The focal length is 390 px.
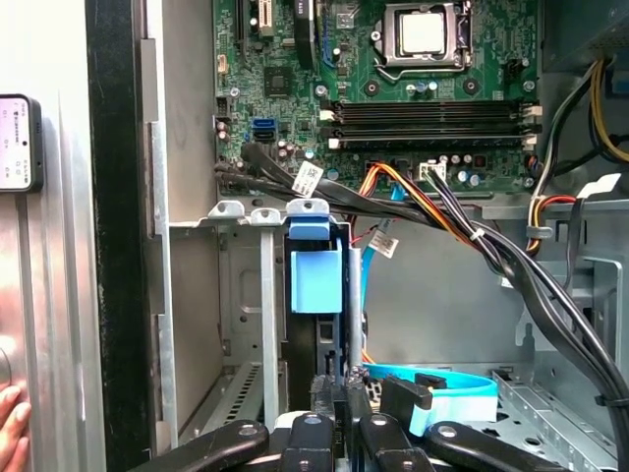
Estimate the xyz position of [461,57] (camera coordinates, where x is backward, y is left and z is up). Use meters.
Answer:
(-0.289, -0.110, 0.137)

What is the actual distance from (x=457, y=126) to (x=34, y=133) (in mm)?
334

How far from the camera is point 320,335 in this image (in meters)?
0.169

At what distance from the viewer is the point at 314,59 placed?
0.259 m

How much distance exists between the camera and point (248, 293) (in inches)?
12.61

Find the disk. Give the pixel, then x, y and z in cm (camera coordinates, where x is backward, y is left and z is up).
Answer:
(316, 281), at (-16.3, -0.1, -1.7)

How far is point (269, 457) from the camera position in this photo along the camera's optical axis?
0.095 meters

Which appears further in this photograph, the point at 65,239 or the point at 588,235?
the point at 65,239

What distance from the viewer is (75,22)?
31.5 cm

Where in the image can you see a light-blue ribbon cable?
[445,393]

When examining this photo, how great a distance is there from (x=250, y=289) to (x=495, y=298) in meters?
0.203

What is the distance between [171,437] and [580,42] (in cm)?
33.2

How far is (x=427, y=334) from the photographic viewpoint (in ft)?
1.059

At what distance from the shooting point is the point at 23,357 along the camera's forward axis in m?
0.334

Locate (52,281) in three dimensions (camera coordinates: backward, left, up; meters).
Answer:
(-0.328, 0.223, -0.035)

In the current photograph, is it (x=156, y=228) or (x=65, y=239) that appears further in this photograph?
(x=65, y=239)

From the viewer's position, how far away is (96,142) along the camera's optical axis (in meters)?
0.145

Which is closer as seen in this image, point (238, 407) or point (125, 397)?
point (125, 397)

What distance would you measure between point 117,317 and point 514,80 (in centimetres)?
30.6
